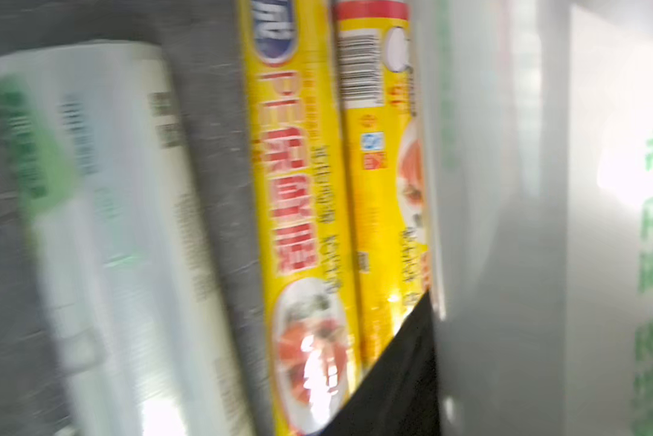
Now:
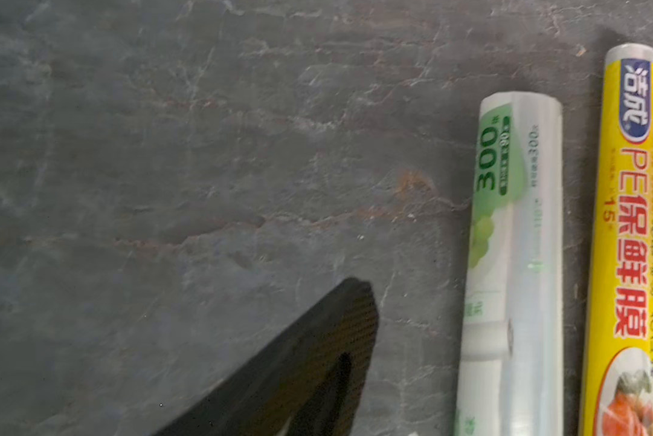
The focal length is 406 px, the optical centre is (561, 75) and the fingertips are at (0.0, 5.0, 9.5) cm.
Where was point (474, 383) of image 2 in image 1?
[75, 393]
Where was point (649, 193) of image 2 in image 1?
[303, 119]
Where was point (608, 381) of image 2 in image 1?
[278, 316]
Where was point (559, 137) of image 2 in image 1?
[146, 89]
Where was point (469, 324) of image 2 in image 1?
[53, 341]
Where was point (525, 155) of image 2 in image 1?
[61, 138]
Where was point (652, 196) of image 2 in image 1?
[314, 118]
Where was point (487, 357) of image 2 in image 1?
[79, 369]
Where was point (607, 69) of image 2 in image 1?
out of view
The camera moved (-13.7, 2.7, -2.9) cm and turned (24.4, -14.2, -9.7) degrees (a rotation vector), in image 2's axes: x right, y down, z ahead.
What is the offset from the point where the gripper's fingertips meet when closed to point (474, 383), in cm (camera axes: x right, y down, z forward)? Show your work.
In image 1: (75, 393)
Lens distortion: small
Corrected for the turn = (75, 393) rotated by (-24.4, 14.2, 9.7) degrees = (63, 523)
Disparity in x = 63 - 474 = -411 px
Pixels from centre = 63 - 561 = -498 px
Depth = (focal length * move right - pixels from centre * move ahead) / disparity = (406 * (-13.7) - (-498) * (-2.9)) / (-411) = (-5562.2 - 1444.2) / (-411) = -7006.4 / (-411) = 17.0 cm
Right of the camera: about -3.7 cm
Down from the camera: about 12.1 cm
From the fingertips = (right, down, depth) - fingertips = (-3.7, 12.1, 17.0) - (0.0, 5.0, 9.5) = (-3.7, 7.1, 7.5) cm
Between the fingers? no
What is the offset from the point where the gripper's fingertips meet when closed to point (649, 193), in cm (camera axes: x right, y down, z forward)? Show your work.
In image 1: (303, 119)
Lens distortion: small
Corrected for the turn = (303, 119) rotated by (-24.4, 14.2, 9.7) degrees = (389, 257)
Disparity in x = 389 - 649 = -260 px
Pixels from centre = 389 - 561 = -172 px
Depth = (focal length * move right - pixels from centre * move ahead) / disparity = (406 * (-13.7) - (-172) * (-2.9)) / (-260) = (-5562.2 - 498.8) / (-260) = -6061 / (-260) = 23.3 cm
Right of the camera: about 5.0 cm
Down from the camera: about 6.3 cm
From the fingertips = (right, down, depth) - fingertips = (5.0, 6.3, 23.3) - (0.0, 5.0, 9.5) = (5.0, 1.3, 13.8) cm
Between the fingers? no
